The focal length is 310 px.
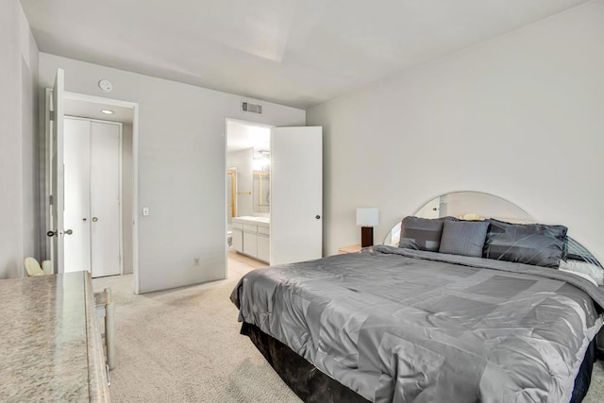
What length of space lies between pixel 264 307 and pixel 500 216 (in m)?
2.33

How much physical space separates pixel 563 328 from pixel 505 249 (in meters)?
1.32

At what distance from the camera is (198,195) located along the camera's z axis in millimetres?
4180

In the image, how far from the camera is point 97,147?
463cm

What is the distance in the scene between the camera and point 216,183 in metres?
4.32

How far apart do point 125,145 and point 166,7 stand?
9.93ft

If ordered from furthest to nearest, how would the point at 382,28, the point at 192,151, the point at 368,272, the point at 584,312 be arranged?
the point at 192,151 > the point at 382,28 > the point at 368,272 > the point at 584,312

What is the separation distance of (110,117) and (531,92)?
17.1 ft

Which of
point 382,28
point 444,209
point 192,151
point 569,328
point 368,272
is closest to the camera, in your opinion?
point 569,328

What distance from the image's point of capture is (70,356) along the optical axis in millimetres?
722

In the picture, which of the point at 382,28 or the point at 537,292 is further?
the point at 382,28

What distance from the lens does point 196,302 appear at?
3465 millimetres

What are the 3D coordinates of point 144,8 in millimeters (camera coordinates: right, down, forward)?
(-1262, -1547, 2459)

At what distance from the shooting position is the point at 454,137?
3.27 meters

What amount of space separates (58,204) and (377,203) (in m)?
3.32

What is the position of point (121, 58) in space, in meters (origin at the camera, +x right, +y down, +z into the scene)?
(-1.94, -1.54, 3.28)

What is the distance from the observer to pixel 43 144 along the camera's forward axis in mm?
3170

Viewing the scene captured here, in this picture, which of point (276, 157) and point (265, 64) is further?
point (276, 157)

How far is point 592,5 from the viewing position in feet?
7.86

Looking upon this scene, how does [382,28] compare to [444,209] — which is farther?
[444,209]

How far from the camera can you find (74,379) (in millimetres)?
629

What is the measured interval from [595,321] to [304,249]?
3364 millimetres

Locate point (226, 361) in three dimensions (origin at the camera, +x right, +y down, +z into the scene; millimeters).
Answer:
(-558, 1179, 2250)
